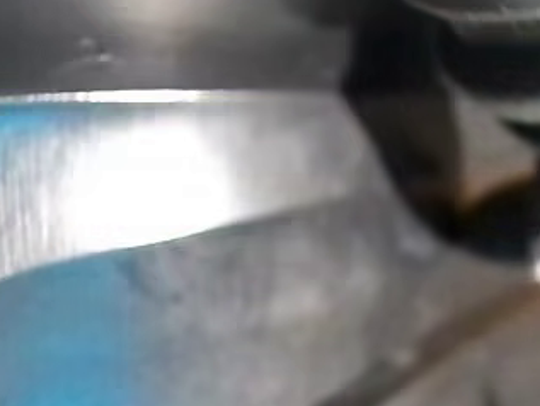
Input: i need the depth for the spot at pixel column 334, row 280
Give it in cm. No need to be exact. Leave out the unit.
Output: 10
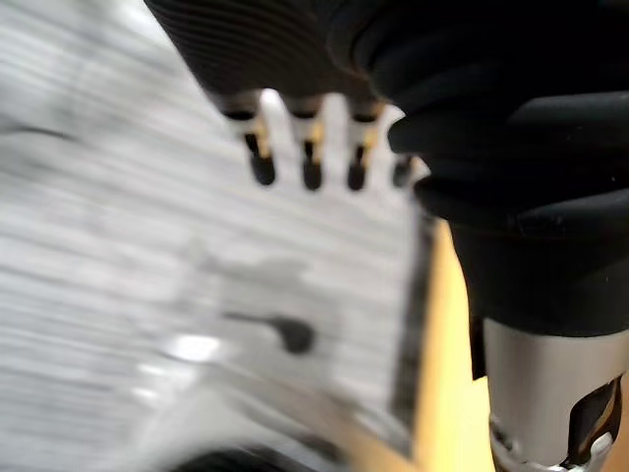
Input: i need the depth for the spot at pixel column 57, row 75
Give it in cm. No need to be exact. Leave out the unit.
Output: 50
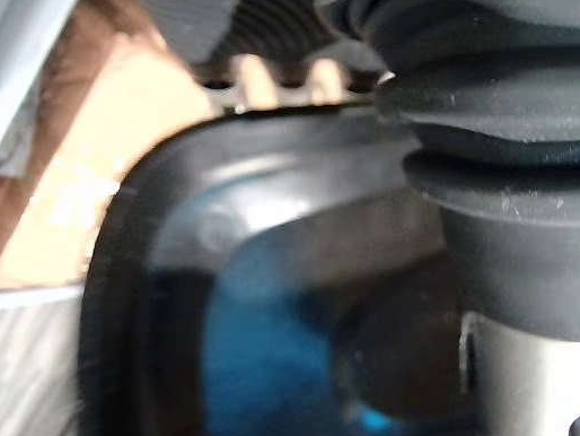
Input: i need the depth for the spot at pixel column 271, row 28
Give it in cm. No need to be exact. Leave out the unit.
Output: 10
